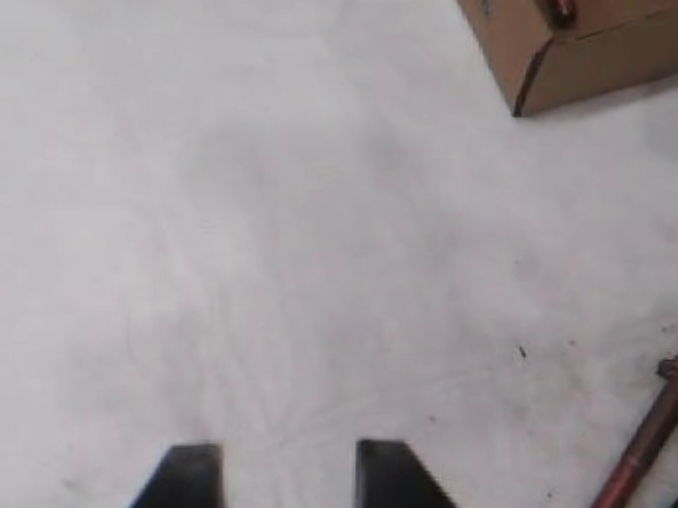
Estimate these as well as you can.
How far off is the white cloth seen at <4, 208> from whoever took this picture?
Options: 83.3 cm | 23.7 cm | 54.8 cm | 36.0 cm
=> 36.0 cm
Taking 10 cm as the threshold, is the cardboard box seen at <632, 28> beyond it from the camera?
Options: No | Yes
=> Yes
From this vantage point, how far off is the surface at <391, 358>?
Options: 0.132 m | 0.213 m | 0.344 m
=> 0.344 m
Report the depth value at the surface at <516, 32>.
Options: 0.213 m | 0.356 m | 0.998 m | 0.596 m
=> 0.356 m
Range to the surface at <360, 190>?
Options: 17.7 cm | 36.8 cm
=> 36.8 cm
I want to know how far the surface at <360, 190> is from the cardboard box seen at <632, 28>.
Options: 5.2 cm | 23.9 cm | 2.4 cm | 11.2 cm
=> 11.2 cm
